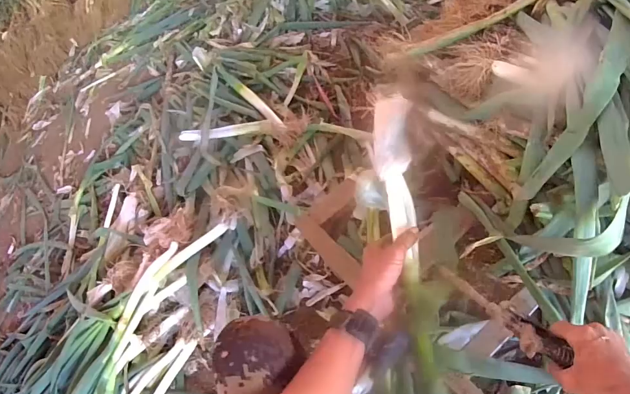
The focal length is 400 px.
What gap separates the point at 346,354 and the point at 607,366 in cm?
29.6

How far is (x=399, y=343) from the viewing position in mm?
462

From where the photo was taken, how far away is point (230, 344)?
0.42 meters

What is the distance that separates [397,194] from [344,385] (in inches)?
11.44

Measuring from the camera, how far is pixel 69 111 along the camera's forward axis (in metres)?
1.59

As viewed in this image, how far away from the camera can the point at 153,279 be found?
2.921 ft

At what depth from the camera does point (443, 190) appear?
98.5 centimetres

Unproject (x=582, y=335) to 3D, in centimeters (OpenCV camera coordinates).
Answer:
(29.1, 14.8, 34.5)

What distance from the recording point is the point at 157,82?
1.47m

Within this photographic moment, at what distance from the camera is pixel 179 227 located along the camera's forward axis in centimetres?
98.4

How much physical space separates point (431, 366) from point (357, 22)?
1278 mm

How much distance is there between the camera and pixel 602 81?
0.36 meters

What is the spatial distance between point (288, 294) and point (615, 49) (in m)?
0.83

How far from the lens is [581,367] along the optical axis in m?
0.33

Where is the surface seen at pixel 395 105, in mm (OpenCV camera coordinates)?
(118, -142, 590)

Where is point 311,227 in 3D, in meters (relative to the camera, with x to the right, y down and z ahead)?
(-0.007, 0.052, 0.687)
